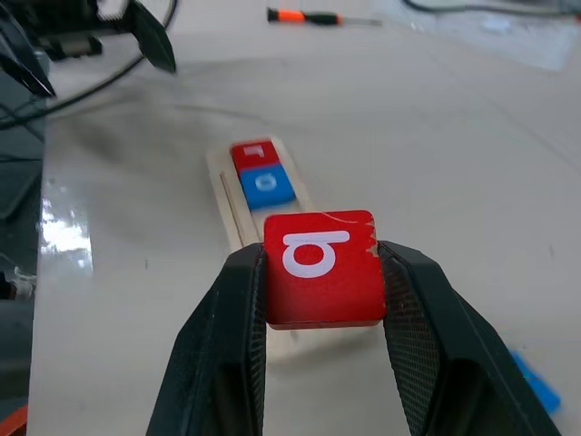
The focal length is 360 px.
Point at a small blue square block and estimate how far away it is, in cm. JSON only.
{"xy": [267, 186], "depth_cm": 24.6}
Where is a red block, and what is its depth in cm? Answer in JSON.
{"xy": [323, 265], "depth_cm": 9.2}
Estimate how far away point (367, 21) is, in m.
0.470
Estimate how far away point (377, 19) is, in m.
0.476
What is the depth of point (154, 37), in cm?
25.2
